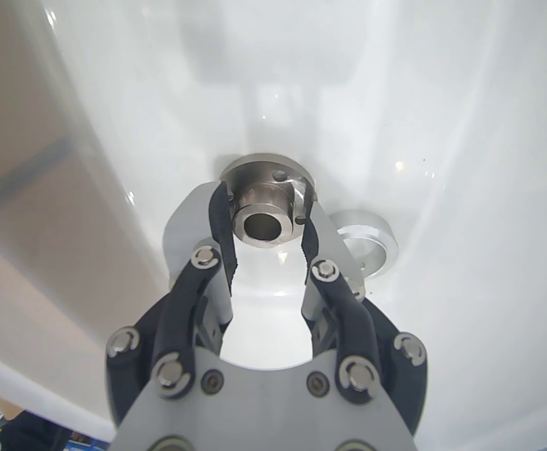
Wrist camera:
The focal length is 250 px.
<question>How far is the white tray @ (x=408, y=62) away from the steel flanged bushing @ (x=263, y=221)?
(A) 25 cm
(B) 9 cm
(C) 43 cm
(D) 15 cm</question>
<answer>(B) 9 cm</answer>
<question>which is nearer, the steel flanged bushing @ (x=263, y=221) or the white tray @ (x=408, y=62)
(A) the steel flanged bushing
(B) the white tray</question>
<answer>(B) the white tray</answer>
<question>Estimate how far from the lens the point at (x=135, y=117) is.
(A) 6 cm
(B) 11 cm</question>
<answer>(B) 11 cm</answer>
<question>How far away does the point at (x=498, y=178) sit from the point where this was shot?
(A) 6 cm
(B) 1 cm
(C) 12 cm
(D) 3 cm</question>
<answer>(C) 12 cm</answer>
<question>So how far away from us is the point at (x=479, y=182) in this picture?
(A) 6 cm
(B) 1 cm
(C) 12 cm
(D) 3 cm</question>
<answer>(C) 12 cm</answer>
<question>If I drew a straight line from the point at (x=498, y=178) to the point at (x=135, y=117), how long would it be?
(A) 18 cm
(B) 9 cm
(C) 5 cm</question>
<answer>(A) 18 cm</answer>
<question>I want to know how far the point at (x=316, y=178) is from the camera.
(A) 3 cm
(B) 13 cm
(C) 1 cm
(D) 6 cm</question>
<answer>(B) 13 cm</answer>
